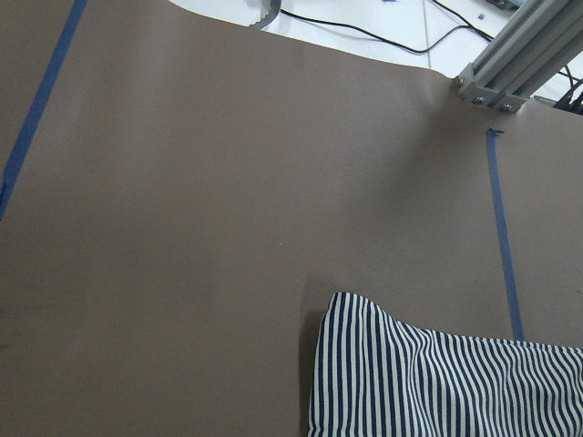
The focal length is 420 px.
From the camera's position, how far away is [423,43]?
619 millimetres

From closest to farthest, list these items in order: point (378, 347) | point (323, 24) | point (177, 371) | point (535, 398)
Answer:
point (177, 371)
point (378, 347)
point (535, 398)
point (323, 24)

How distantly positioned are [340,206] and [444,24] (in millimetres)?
461

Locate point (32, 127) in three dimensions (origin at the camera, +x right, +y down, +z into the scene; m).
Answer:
(-0.190, -0.068, 0.308)

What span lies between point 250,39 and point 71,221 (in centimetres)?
22.8

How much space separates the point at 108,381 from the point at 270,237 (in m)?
0.143

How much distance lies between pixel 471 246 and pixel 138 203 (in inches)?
10.78

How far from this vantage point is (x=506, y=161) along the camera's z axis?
0.416 metres

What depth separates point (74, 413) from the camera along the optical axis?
0.810ft

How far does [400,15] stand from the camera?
0.630 meters

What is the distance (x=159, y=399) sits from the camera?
0.261 m

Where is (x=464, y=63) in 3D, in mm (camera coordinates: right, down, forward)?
(254, -233, 625)

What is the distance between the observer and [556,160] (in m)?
0.436

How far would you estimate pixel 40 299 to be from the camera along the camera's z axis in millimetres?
266

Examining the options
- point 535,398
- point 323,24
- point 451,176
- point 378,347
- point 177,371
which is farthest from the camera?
point 323,24

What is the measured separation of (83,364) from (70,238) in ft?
0.275

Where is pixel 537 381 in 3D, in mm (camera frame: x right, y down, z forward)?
(190, 124, 326)

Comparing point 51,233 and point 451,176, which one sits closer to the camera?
point 51,233

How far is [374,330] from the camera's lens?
0.301 meters

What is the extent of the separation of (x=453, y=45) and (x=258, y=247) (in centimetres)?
50.1

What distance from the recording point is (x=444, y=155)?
0.399 meters

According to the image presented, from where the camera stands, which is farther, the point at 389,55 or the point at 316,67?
the point at 389,55

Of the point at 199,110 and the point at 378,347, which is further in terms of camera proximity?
the point at 199,110
